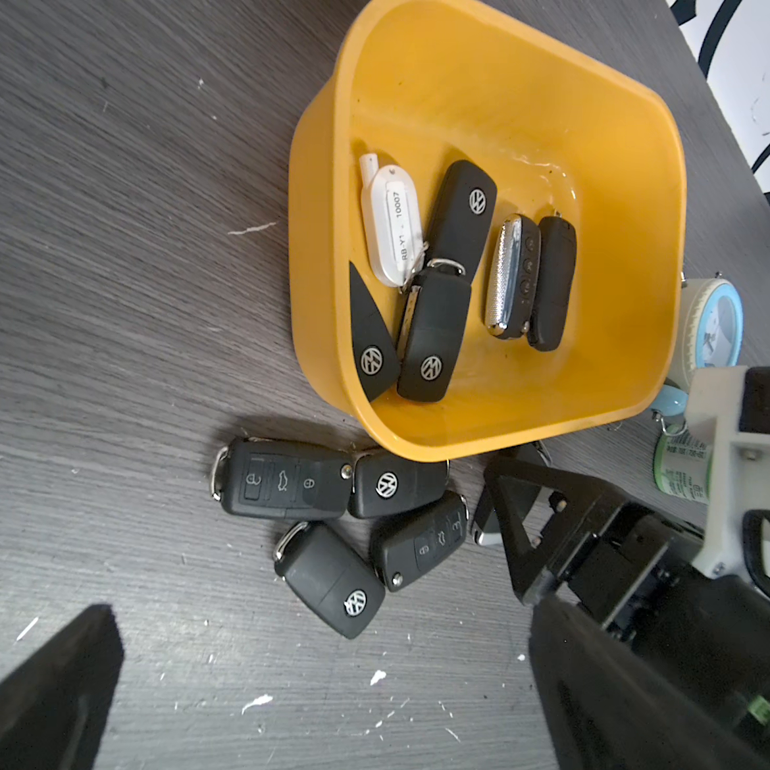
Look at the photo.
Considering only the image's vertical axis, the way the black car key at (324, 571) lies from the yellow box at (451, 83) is down.
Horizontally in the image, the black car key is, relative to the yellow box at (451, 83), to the left.
